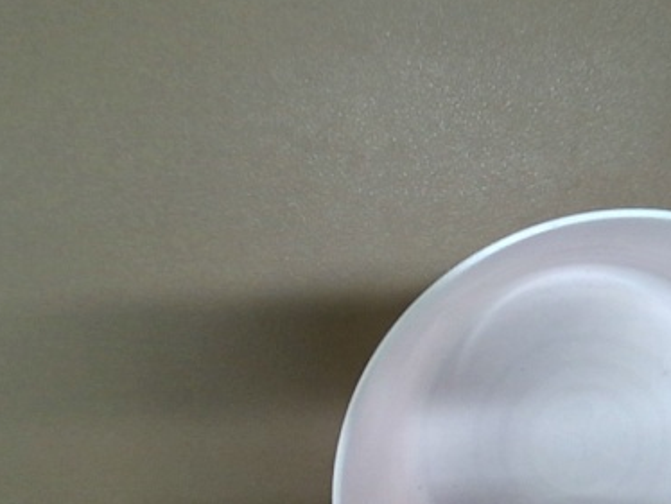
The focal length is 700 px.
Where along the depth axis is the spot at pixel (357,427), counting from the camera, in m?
About 0.141 m
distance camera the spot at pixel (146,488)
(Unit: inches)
About 7.5 in
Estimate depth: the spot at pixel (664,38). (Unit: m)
About 0.169 m
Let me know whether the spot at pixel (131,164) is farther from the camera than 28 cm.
No
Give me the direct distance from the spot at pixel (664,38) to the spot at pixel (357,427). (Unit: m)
About 0.122 m
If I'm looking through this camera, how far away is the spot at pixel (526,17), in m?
About 0.174 m
